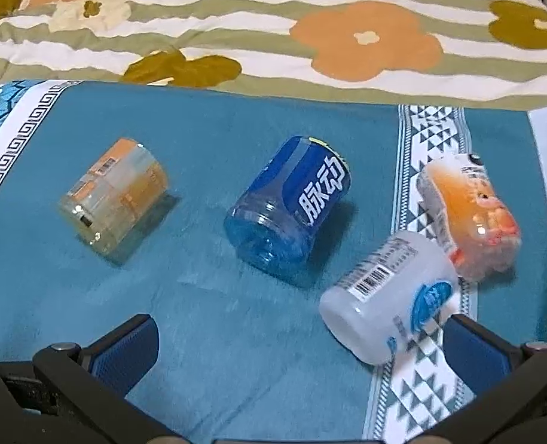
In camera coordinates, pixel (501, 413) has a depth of 0.062 m.
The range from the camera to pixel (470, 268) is 0.292 m.
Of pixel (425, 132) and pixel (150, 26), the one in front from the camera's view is pixel (425, 132).
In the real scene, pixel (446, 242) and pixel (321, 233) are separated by 0.099 m, point to point.
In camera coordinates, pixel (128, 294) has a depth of 0.331 m.
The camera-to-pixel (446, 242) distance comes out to 0.295 m.
